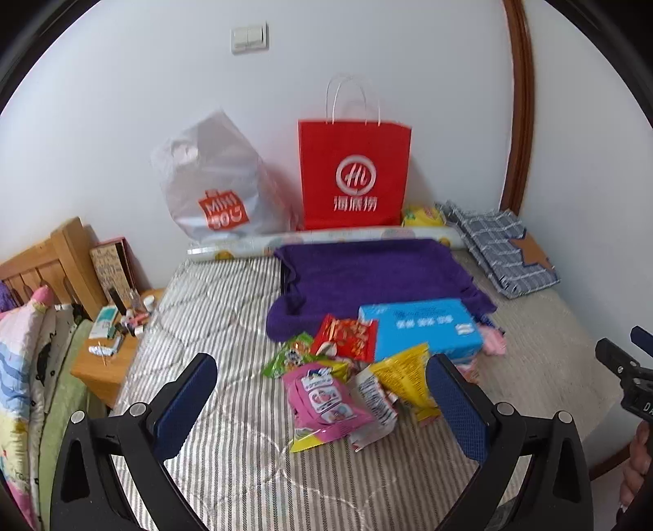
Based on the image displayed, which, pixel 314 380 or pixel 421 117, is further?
pixel 421 117

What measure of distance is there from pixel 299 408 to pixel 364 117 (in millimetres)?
620

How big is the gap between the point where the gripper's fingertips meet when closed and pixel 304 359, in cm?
15.8

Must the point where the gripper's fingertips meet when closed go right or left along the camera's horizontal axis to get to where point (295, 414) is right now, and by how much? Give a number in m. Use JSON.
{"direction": "left", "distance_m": 0.030}

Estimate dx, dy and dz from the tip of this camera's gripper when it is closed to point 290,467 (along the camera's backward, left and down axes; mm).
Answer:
(-78, 33, 155)

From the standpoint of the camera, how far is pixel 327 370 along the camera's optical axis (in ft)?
0.777

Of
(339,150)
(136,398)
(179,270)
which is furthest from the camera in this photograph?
(179,270)

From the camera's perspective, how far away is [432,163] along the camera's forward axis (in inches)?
23.58

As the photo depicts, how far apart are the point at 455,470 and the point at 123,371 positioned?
70.0 centimetres

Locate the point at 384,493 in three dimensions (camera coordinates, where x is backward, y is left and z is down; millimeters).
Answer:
(-181, -63, 211)

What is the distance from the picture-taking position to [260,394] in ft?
0.919

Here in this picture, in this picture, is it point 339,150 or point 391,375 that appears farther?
point 339,150

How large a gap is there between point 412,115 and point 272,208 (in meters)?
0.439

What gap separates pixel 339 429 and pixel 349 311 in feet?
0.693

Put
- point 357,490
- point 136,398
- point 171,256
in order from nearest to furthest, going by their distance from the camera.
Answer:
1. point 357,490
2. point 136,398
3. point 171,256

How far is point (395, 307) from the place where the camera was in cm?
31.6

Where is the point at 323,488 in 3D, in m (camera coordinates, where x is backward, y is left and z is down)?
(-0.189, -0.001, 0.205)

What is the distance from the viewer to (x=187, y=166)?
36.7 centimetres

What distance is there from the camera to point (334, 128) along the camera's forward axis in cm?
42.3

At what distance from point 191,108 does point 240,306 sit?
50.5cm

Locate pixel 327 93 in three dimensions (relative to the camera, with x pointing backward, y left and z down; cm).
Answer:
(-47.1, -1.3, -45.2)

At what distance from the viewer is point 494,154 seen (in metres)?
0.576

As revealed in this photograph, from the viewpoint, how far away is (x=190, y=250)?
19.26 inches

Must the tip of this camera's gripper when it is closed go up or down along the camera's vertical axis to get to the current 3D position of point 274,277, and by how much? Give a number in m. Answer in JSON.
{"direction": "up", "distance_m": 0.047}

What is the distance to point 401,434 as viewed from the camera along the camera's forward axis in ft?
0.772

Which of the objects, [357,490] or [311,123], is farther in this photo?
[311,123]

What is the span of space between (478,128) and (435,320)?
2.102ft
